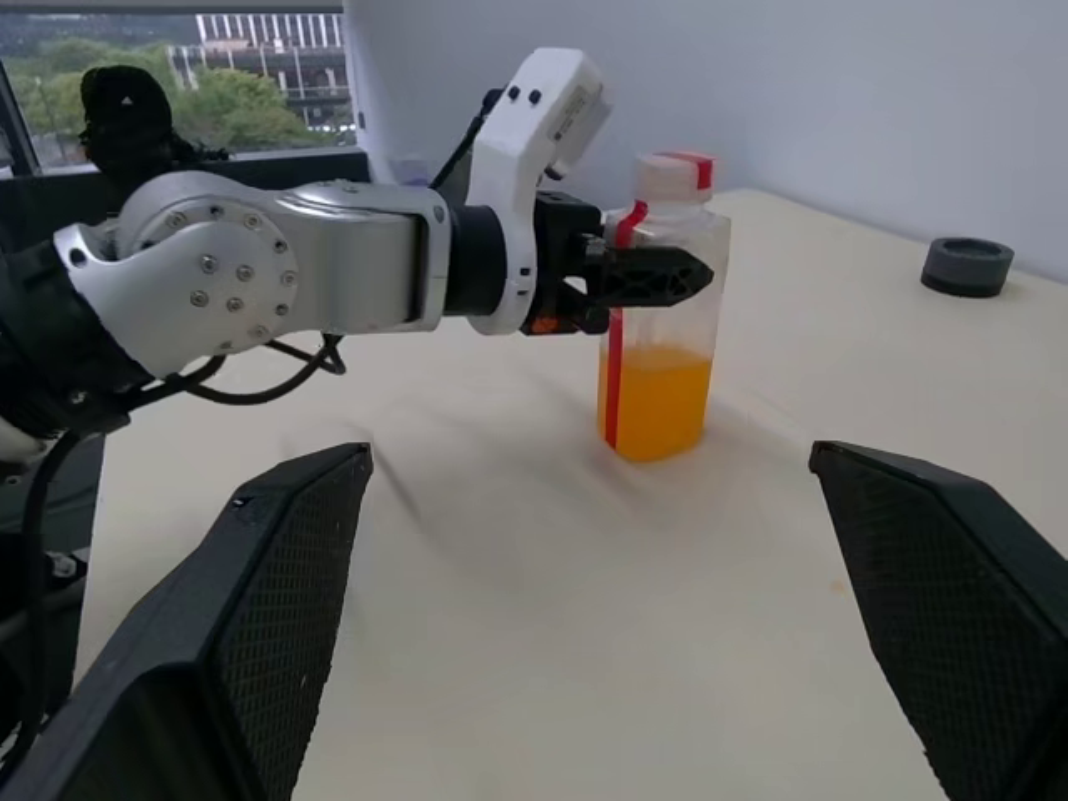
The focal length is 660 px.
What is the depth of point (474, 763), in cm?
22.2
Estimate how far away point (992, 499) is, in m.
0.074
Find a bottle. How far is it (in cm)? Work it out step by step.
Pixel: (663, 312)
Endpoints: (644, 461), (683, 154)
Size in the image = √((683 - 644)² + (461 - 154)²) = 309 px
Real size ≈ 16.0 cm
Depth = focal length × real size / size in the image = 660 × 16.0 / 309 = 34.2 cm
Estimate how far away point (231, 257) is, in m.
0.218
